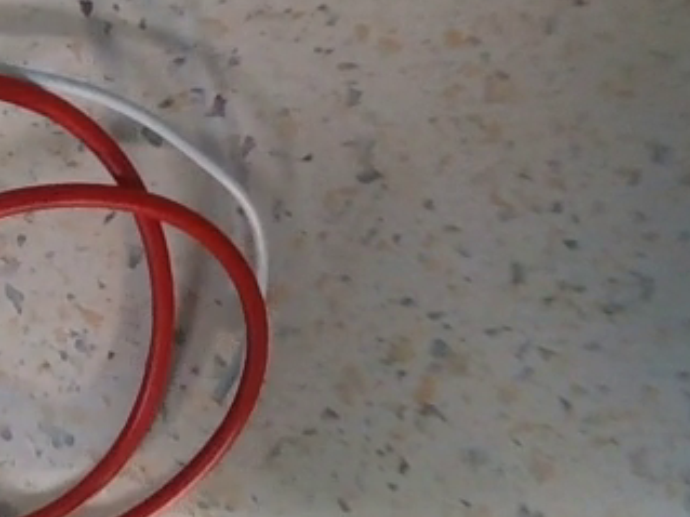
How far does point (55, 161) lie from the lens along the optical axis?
0.122 metres

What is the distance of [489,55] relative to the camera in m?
0.126

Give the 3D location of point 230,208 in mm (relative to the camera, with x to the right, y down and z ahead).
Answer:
(-17, -7, 125)

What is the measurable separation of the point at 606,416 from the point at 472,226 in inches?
1.38

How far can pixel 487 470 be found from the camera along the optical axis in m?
0.129

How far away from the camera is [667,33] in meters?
0.127

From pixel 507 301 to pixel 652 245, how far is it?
23mm

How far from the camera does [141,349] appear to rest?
0.409ft

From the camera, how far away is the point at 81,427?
0.125m

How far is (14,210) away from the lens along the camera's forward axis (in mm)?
116

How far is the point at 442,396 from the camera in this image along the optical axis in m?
0.128

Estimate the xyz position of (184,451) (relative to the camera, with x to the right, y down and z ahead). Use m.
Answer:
(-0.024, 0.029, 0.126)

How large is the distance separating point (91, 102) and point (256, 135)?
0.025m

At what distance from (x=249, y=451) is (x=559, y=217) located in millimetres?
57

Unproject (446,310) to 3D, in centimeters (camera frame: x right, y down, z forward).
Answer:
(1.5, 0.8, 12.7)

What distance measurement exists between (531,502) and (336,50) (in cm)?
7.3

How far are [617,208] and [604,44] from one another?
0.078 ft

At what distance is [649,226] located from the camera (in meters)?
0.129
